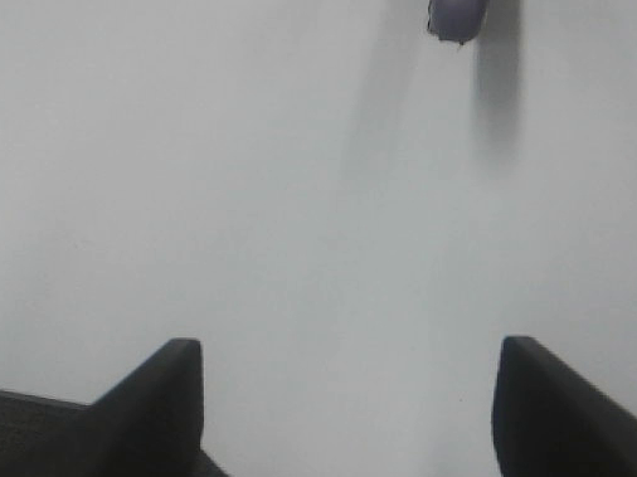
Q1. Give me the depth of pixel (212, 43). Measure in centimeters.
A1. 47.5 centimeters

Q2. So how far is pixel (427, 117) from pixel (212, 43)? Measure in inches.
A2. 6.8 inches

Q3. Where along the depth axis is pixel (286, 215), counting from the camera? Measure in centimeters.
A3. 39.6 centimeters

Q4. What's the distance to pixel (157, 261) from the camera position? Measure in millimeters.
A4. 386 millimeters

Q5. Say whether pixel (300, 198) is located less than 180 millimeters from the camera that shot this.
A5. No

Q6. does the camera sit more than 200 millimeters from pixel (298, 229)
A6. Yes

